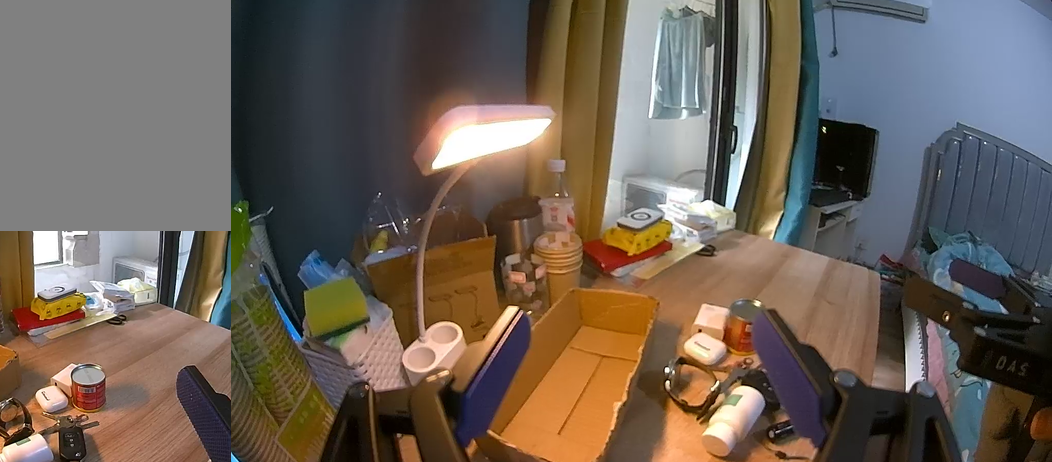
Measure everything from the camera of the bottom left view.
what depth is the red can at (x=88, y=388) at Somewhere near 14.5 in.
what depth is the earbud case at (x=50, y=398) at Somewhere near 15.3 in.
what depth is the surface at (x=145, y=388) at Somewhere near 17.7 in.
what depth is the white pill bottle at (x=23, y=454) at Somewhere near 10.6 in.
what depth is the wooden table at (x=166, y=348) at Somewhere near 22.3 in.
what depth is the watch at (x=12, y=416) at Somewhere near 14.1 in.
